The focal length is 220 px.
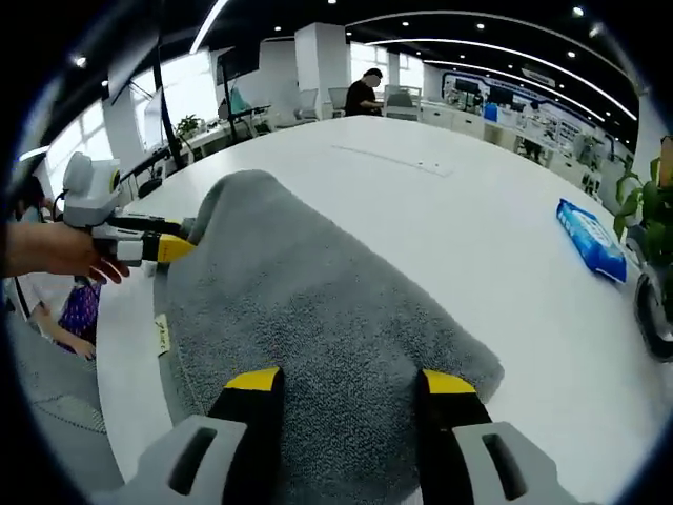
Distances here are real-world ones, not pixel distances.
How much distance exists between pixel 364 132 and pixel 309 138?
0.576 feet

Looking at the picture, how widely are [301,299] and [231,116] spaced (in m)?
1.846

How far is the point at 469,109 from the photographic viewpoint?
11.543 ft

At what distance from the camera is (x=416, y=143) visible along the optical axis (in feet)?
1.637

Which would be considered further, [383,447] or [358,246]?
[358,246]

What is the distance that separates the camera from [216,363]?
0.369 feet

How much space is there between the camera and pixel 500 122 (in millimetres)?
1746

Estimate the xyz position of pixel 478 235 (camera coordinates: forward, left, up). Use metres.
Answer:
(0.215, -0.149, 0.038)

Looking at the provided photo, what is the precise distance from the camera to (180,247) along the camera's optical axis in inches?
7.39

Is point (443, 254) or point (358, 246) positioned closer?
point (358, 246)

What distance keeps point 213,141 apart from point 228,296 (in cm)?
217.9

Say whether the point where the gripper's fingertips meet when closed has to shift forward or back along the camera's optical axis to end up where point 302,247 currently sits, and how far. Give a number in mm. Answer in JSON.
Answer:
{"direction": "forward", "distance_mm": 40}

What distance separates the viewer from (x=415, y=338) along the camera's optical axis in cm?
11.3

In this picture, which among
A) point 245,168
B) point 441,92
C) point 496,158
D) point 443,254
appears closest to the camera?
point 443,254

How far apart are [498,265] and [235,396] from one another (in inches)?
9.08

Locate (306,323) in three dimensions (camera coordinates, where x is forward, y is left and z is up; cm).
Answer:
(12.4, 2.3, -3.1)

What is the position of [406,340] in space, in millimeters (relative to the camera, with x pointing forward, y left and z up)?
(113, -33, -39)

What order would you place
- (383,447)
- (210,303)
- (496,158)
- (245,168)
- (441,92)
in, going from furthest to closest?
(441,92)
(496,158)
(245,168)
(210,303)
(383,447)

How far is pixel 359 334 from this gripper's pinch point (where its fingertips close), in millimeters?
22

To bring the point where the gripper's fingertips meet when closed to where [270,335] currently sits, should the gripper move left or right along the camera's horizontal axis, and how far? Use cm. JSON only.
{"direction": "left", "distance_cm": 5.6}

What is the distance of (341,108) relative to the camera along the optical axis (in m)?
2.137

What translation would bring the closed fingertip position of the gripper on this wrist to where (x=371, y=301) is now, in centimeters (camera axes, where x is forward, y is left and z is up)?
(0.4, -0.4, 3.6)

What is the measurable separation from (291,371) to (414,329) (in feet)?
0.231

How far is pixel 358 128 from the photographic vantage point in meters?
0.656

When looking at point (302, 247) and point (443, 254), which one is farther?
point (443, 254)

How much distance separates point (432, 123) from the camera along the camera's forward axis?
1.951 metres

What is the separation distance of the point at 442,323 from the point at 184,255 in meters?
0.242
